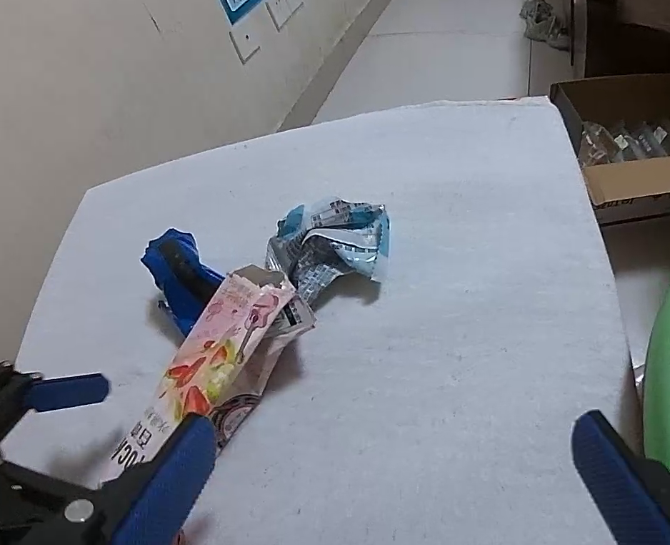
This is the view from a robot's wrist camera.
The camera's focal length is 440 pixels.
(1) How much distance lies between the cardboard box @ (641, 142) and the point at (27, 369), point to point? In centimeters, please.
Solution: 98.2 cm
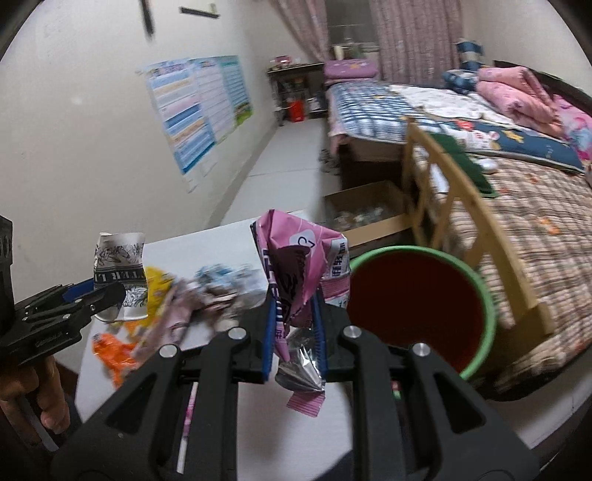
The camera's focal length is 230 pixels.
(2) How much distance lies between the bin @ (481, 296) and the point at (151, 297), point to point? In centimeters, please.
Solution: 52.3 cm
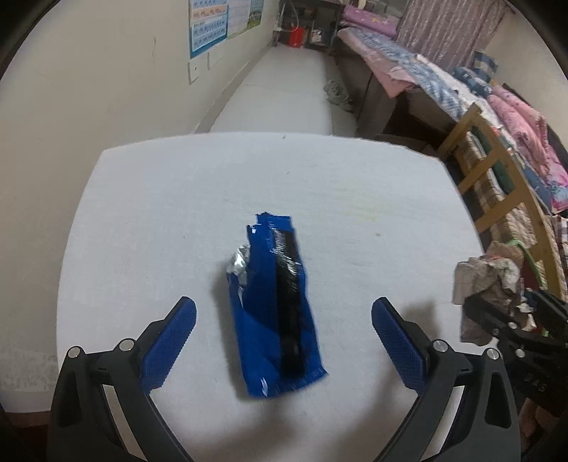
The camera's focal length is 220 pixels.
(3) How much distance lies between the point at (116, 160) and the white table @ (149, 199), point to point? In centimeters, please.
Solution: 10.0 cm
